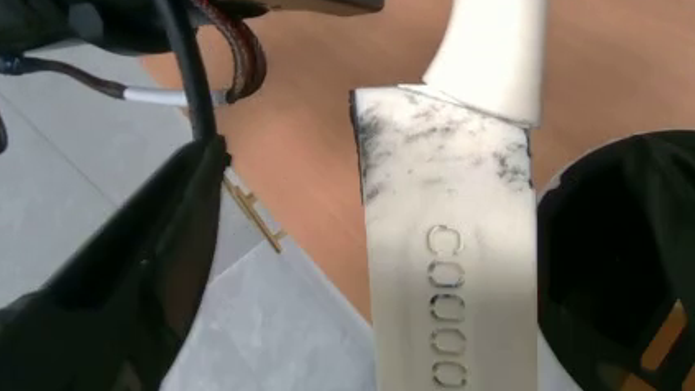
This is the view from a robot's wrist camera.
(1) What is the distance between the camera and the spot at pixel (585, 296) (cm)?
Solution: 21.9
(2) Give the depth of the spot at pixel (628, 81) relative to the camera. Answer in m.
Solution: 0.534
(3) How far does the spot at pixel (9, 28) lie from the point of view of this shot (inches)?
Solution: 8.0
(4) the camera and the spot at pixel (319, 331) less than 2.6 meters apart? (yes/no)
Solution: Yes.
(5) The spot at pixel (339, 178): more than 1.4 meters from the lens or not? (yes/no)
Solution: No.
